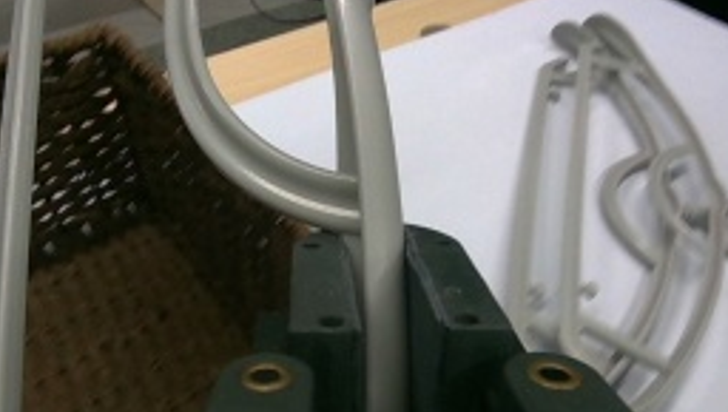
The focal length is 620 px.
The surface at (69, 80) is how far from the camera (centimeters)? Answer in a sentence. From the viewpoint of this photo, the surface at (69, 80) is 29.9 cm away.
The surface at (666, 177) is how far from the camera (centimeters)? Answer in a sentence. From the viewpoint of this photo, the surface at (666, 177) is 47.7 cm away.
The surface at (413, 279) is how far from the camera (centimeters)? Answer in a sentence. From the viewpoint of this photo, the surface at (413, 279) is 9.2 cm away.
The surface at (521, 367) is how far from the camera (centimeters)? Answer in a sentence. From the viewpoint of this photo, the surface at (521, 367) is 7.2 cm away.
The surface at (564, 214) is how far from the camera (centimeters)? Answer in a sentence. From the viewpoint of this photo, the surface at (564, 214) is 43.4 cm away.
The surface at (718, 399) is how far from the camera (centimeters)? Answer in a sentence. From the viewpoint of this photo, the surface at (718, 399) is 34.3 cm away.
